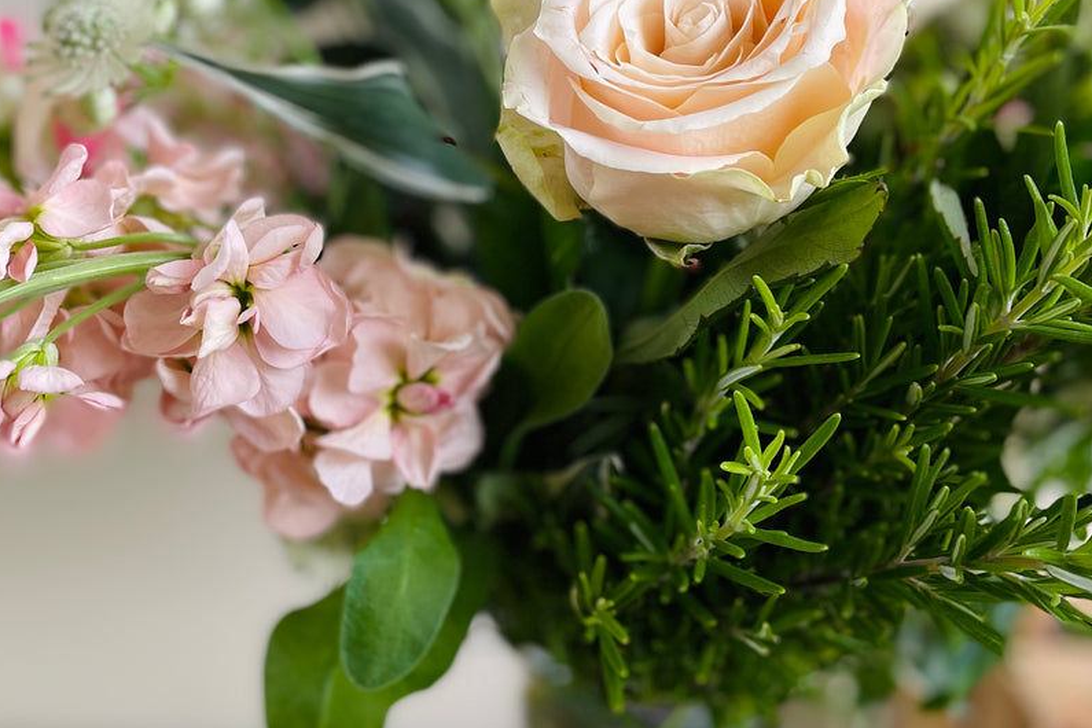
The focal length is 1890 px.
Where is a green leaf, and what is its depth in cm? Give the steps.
Location: (357, 121)
Opposite edges: (169, 46), (486, 182)
Apparent size = √((486 - 169)² + (182 - 46)²) = 345 px
Physical size ≈ 7.4 cm
Depth = focal length × physical size / apparent size = 1890 × 7.4 / 345 = 40.5 cm
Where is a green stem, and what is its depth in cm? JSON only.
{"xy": [51, 278], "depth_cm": 33.0}
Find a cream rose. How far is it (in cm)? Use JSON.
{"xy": [703, 52], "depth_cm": 33.0}
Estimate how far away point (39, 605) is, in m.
0.69
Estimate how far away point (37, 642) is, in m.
0.70
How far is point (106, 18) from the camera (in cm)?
38.2
